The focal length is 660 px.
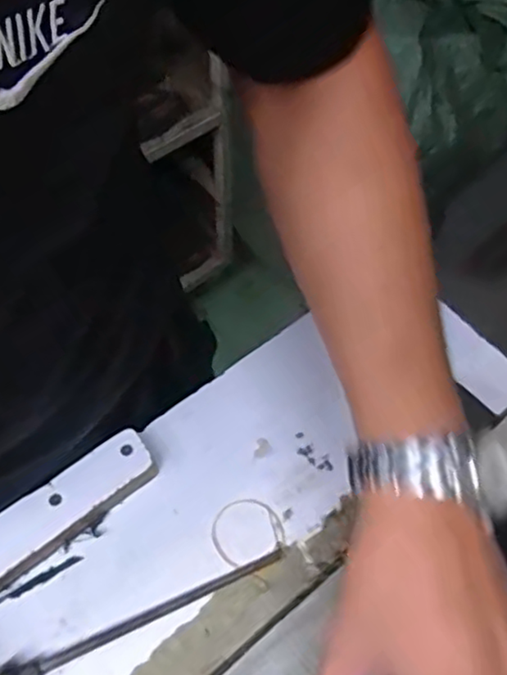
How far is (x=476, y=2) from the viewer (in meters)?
1.16

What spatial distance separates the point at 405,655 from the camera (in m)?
0.28

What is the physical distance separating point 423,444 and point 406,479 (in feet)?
0.06

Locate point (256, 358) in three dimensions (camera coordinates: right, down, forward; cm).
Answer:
(0.3, 1.7, 50.8)

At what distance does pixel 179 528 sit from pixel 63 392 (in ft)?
0.49

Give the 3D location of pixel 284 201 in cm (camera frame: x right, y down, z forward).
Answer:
(1.7, -7.3, 35.0)

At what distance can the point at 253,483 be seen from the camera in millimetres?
463

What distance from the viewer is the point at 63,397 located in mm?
355

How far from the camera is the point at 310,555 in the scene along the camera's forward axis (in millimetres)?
437

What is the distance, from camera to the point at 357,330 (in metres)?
0.32

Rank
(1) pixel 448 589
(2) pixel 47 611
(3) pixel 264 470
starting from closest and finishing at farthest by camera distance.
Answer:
(1) pixel 448 589
(2) pixel 47 611
(3) pixel 264 470

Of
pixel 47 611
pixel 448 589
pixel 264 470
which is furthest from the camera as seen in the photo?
pixel 264 470

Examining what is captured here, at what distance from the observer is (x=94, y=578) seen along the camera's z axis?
427 mm

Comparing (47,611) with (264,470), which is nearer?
(47,611)

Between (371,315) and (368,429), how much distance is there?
5.5cm

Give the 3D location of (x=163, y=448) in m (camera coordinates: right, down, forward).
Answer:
(-0.064, 0.080, 0.473)

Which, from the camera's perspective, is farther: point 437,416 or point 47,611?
point 47,611

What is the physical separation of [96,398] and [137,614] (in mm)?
141

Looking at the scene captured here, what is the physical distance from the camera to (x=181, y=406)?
0.49 m

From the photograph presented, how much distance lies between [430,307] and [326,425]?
191 mm

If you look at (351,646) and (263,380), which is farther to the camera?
(263,380)

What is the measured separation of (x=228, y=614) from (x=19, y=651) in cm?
12.7

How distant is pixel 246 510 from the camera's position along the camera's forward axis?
0.45m
